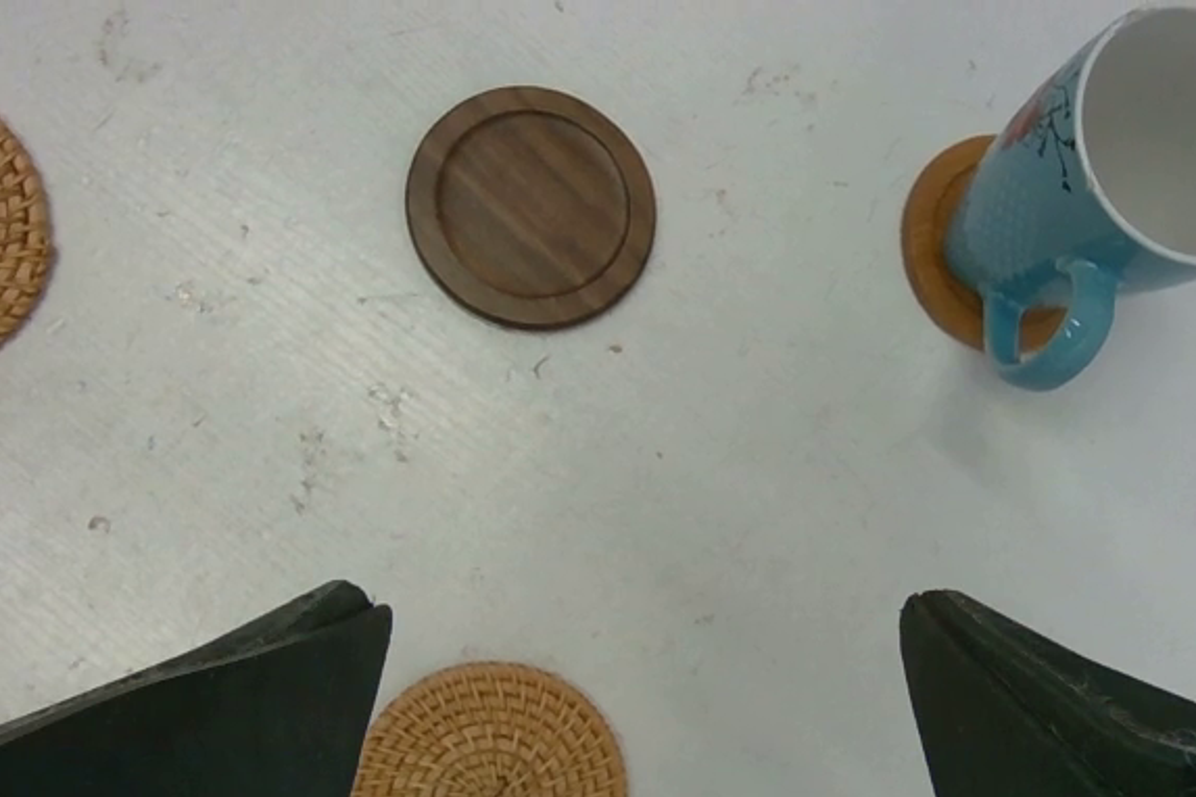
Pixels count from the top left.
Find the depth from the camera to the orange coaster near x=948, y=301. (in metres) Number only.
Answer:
0.363
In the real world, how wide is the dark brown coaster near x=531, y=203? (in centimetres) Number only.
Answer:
8.9
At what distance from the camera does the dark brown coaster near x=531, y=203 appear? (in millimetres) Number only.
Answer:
327
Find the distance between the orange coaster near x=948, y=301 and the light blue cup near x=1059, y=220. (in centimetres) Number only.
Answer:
8.5
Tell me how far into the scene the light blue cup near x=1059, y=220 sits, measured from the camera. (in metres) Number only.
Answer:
0.279
